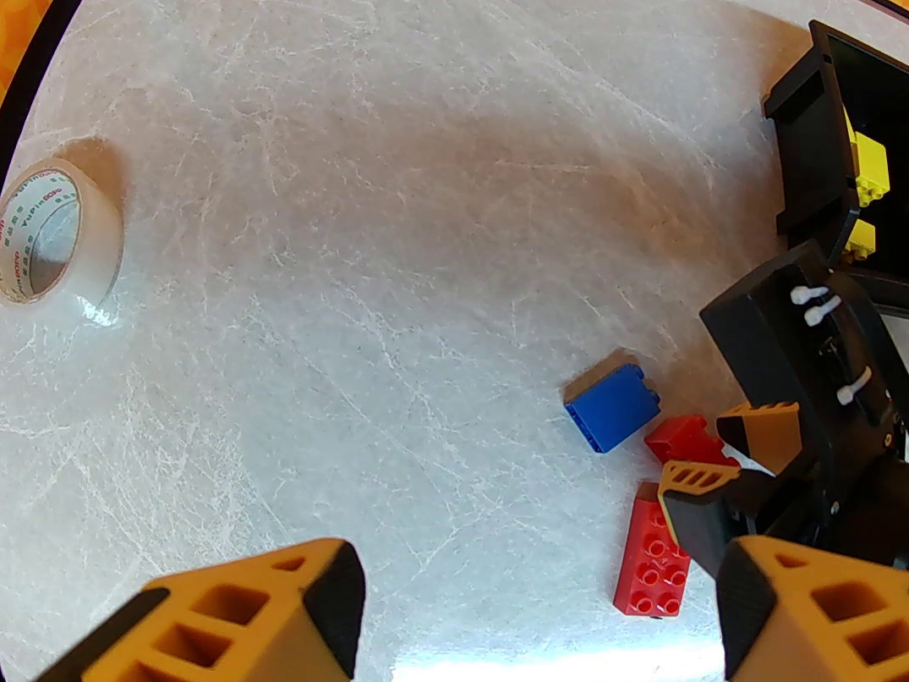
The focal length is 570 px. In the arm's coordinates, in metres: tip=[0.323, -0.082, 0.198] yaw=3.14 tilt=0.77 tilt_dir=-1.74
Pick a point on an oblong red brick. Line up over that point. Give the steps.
Oblong red brick: at (654, 557)
Where the gripper would land: (437, 476)
Offset right in the picture ~ 0.106 m
Offset up in the picture ~ -0.045 m
Picture right, in the arm's axes = (cos(yaw), sin(yaw)) = (cos(3.14), sin(3.14)) = (-1.000, 0.002)
Picture up, in the arm's axes = (-sin(yaw), cos(yaw)) = (-0.002, -1.000)
Move = offset right * picture right + offset up * picture up = 0.106 * (-1.000, 0.002) + (-0.045) * (-0.002, -1.000) = (-0.106, 0.045) m
New position = tip + move = (0.323, -0.082) + (-0.106, 0.045) = (0.217, -0.037) m
Length of the move = sqrt((-0.106)**2 + 0.045**2) = 0.115 m
Lined up to begin with (within 0.02 m)? 0.115 >= 0.02, so no
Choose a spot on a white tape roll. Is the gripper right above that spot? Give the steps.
White tape roll: at (54, 232)
Where the gripper would land: (437, 476)
Offset right in the picture ~ -0.256 m
Offset up in the picture ~ 0.124 m
Picture right, in the arm's axes = (cos(yaw), sin(yaw)) = (cos(3.14), sin(3.14)) = (-1.000, 0.002)
Picture up, in the arm's axes = (-sin(yaw), cos(yaw)) = (-0.002, -1.000)
Move = offset right * picture right + offset up * picture up = -0.256 * (-1.000, 0.002) + 0.124 * (-0.002, -1.000) = (0.256, -0.125) m
New position = tip + move = (0.323, -0.082) + (0.256, -0.125) = (0.579, -0.207) m
Length of the move = sqrt(0.256**2 + (-0.125)**2) = 0.285 m
Lined up (within 0.02 m)? 0.285 >= 0.02, so no
